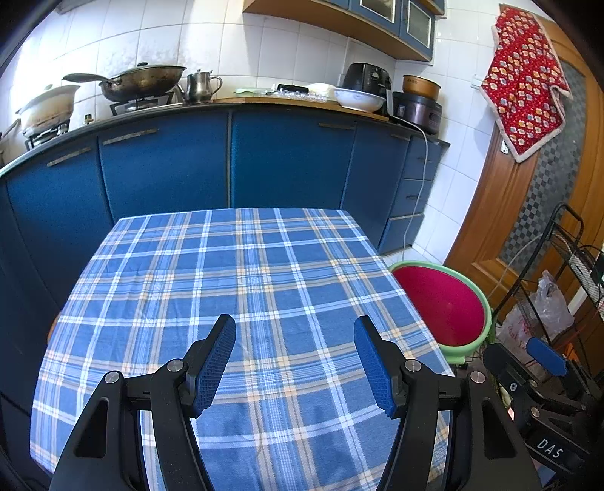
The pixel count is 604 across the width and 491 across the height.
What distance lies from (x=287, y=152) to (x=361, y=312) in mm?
579

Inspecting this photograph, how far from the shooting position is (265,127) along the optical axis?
60.9cm

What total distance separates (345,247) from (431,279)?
238mm

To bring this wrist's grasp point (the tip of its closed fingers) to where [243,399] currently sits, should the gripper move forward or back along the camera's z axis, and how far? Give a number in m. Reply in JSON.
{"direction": "forward", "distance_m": 0.069}

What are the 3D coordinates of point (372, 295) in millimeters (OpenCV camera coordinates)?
(115, 57, 336)

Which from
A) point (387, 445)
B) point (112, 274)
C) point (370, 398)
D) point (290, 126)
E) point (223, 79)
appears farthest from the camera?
point (223, 79)

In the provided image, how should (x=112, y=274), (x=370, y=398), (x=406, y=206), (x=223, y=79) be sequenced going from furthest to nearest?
1. (x=406, y=206)
2. (x=223, y=79)
3. (x=112, y=274)
4. (x=370, y=398)

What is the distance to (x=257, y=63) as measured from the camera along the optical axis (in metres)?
0.832

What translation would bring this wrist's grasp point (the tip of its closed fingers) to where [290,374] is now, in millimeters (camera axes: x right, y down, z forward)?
(-6, 90, 98)

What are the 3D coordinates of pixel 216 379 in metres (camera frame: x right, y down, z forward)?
(-0.033, 0.049, 0.082)

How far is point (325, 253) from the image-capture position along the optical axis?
40.9 centimetres

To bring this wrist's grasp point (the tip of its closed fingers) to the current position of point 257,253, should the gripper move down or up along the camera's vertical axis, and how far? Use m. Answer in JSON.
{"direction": "up", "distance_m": 0.042}

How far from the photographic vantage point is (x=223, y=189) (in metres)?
0.670

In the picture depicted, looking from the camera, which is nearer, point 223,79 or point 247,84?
point 223,79

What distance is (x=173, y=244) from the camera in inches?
15.38

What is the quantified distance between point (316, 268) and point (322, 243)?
75 millimetres

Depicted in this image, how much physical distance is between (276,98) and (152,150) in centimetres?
36.7

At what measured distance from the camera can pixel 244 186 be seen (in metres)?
0.699

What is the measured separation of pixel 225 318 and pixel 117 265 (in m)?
0.359

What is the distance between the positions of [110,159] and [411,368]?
710 mm

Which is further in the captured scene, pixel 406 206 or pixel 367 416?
pixel 406 206

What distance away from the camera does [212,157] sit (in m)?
0.590

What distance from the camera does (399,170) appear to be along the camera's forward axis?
1.014 metres

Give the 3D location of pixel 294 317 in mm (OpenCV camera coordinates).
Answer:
(-2, 76, 294)

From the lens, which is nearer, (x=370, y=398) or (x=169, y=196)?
(x=370, y=398)

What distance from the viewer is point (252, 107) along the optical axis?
548mm

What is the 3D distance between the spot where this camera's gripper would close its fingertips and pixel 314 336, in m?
0.156
